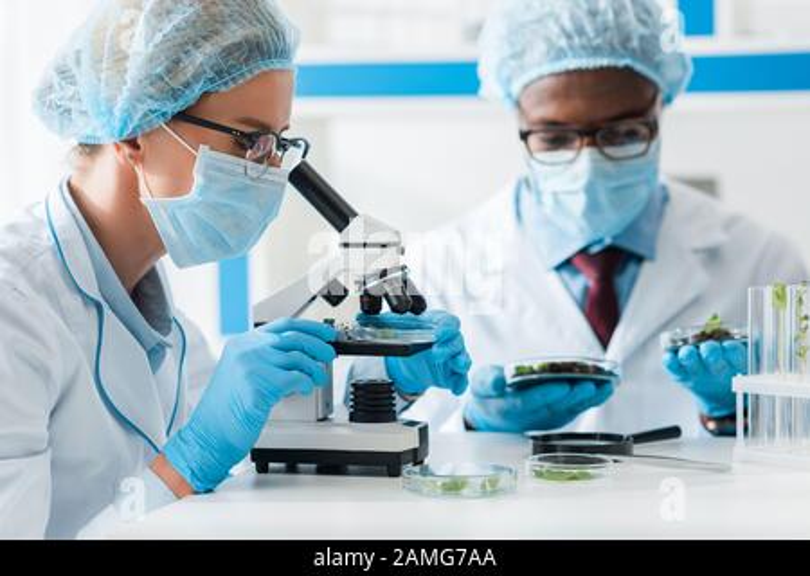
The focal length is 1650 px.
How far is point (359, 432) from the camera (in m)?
1.423
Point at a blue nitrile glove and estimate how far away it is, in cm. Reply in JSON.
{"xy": [249, 396], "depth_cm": 140.7}
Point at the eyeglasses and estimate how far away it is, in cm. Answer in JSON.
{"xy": [603, 139], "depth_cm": 191.3}
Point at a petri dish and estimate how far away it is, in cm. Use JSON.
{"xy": [560, 371], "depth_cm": 168.1}
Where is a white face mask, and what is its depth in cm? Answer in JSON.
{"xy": [216, 209], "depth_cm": 158.5}
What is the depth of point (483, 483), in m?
1.337
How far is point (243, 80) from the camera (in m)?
1.563
